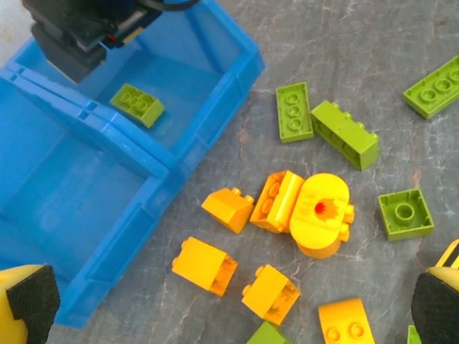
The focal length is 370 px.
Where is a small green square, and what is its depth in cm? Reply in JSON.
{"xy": [403, 209], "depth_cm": 28.4}
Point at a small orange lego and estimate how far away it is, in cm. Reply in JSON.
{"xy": [271, 296], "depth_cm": 25.5}
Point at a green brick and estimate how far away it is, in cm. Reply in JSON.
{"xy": [347, 136], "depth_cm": 31.6}
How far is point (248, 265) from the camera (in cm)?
32.0
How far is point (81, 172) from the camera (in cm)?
43.9
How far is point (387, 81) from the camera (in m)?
0.367
